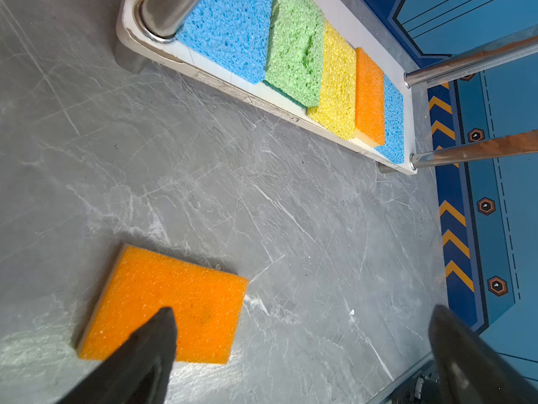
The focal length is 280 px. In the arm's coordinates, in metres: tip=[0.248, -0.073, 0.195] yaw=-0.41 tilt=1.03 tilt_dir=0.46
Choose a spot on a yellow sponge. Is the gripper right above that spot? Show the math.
Yellow sponge: pixel (334, 112)
Going straight down, the gripper lands at: (134, 280)
Offset right in the image: about 0.165 m
Offset up in the image: about 0.158 m
Image right, in the arm's axes = (cos(yaw), sin(yaw)) = (cos(-0.41), sin(-0.41)) = (0.917, -0.399)
Image up, in the arm's axes = (-sin(yaw), cos(yaw)) = (0.399, 0.917)
Move = offset right * image right + offset up * image up = 0.165 * (0.917, -0.399) + 0.158 * (0.399, 0.917) = (0.214, 0.079) m
Goal = tip + move = (0.248, -0.073) + (0.214, 0.079) = (0.462, 0.006) m
Distance to move = sqrt(0.214^2 + 0.079^2) = 0.228 m
Lined up (within 0.02 m)? 0.228 >= 0.02, so no
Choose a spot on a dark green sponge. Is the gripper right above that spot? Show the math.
Dark green sponge: pixel (293, 71)
Going straight down, the gripper lands at: (134, 280)
Offset right in the image: about 0.097 m
Offset up in the image: about 0.176 m
Image right, in the arm's axes = (cos(yaw), sin(yaw)) = (cos(-0.41), sin(-0.41)) = (0.917, -0.399)
Image up, in the arm's axes = (-sin(yaw), cos(yaw)) = (0.399, 0.917)
Move = offset right * image right + offset up * image up = 0.097 * (0.917, -0.399) + 0.176 * (0.399, 0.917) = (0.159, 0.123) m
Goal = tip + move = (0.248, -0.073) + (0.159, 0.123) = (0.407, 0.050) m
Distance to move = sqrt(0.159^2 + 0.123^2) = 0.201 m
Lined up (within 0.02 m)? 0.201 >= 0.02, so no
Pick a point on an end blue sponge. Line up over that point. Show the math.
End blue sponge: pixel (225, 30)
Going straight down, the gripper lands at: (134, 280)
Offset right in the image: about 0.023 m
Offset up in the image: about 0.179 m
Image right, in the arm's axes = (cos(yaw), sin(yaw)) = (cos(-0.41), sin(-0.41)) = (0.917, -0.399)
Image up, in the arm's axes = (-sin(yaw), cos(yaw)) = (0.399, 0.917)
Move = offset right * image right + offset up * image up = 0.023 * (0.917, -0.399) + 0.179 * (0.399, 0.917) = (0.093, 0.155) m
Goal = tip + move = (0.248, -0.073) + (0.093, 0.155) = (0.341, 0.082) m
Distance to move = sqrt(0.093^2 + 0.155^2) = 0.181 m
Lined up already (within 0.02 m)? 0.181 >= 0.02, so no
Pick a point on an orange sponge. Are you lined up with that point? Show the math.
Orange sponge: pixel (370, 119)
Going straight down, the gripper lands at: (134, 280)
Offset right in the image: about 0.243 m
Offset up in the image: about 0.173 m
Image right, in the arm's axes = (cos(yaw), sin(yaw)) = (cos(-0.41), sin(-0.41)) = (0.917, -0.399)
Image up, in the arm's axes = (-sin(yaw), cos(yaw)) = (0.399, 0.917)
Move = offset right * image right + offset up * image up = 0.243 * (0.917, -0.399) + 0.173 * (0.399, 0.917) = (0.292, 0.062) m
Goal = tip + move = (0.248, -0.073) + (0.292, 0.062) = (0.540, -0.011) m
Distance to move = sqrt(0.292^2 + 0.062^2) = 0.299 m
Lined up (within 0.02 m)? 0.299 >= 0.02, so no
